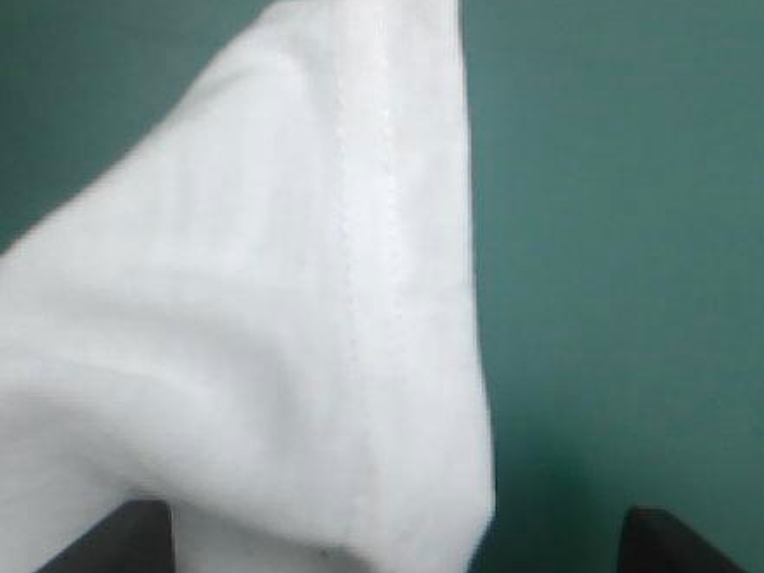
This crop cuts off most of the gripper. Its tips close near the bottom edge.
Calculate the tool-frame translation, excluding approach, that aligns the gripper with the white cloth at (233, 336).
0.9 in to the left, then 1.2 in up

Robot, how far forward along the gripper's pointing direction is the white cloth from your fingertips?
0.4 in

